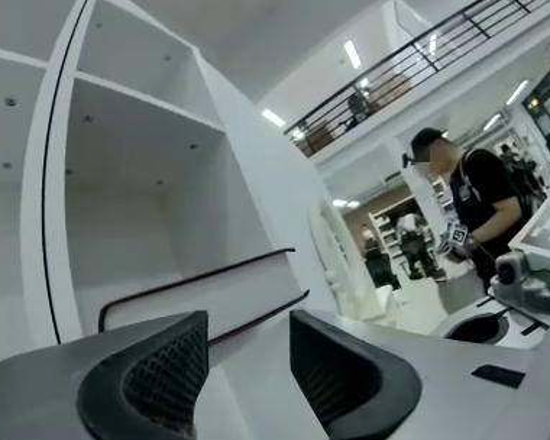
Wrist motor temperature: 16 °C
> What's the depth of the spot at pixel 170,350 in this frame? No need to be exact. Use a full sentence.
From the viewpoint of this photo, the spot at pixel 170,350 is 7 cm away.
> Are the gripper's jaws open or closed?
The gripper's jaws are open.
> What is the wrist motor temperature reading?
16 °C
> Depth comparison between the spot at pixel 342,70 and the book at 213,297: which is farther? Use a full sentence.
Of the spot at pixel 342,70 and the book at 213,297, the one farther from the camera is the spot at pixel 342,70.
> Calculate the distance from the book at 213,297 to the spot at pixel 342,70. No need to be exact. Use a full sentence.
Going straight from the book at 213,297 to the spot at pixel 342,70 covers 536 cm.
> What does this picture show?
A gripper with two black fingers is in front of a book with a dark red cover in a white shelf unit, while a person in a black cap and dark clothes stands to the right in a bright indoor space with a railed upper level.
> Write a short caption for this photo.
Gripper facing a book on a white shelf
